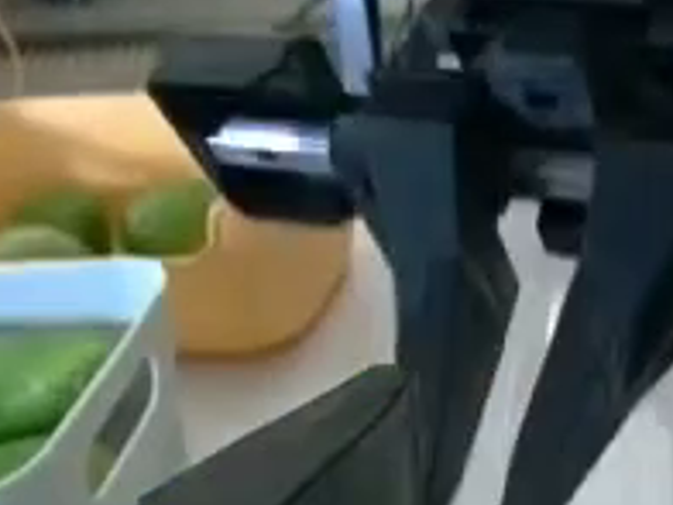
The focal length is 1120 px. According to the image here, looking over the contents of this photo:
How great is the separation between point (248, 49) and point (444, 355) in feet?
0.272

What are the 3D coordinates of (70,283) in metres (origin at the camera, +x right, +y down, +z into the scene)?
(-0.083, 0.010, 0.402)

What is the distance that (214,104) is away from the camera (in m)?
0.258

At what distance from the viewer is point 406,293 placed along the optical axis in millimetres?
221

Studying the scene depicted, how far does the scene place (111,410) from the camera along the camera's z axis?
0.347 meters

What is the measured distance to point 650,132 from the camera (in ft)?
0.692

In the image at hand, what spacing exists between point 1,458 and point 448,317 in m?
0.202

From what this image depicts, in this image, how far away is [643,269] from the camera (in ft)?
0.658

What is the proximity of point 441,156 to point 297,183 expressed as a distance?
0.170ft

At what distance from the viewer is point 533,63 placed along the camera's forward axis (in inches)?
8.65

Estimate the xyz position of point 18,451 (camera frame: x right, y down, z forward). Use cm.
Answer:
(-9.2, 6.0, 37.5)

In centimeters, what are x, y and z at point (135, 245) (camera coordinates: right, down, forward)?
(-9.0, -0.4, 57.3)

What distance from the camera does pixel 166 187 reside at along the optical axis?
0.586 metres

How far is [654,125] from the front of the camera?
21.2 centimetres

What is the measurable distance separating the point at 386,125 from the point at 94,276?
19.4 cm

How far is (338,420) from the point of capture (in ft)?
0.306
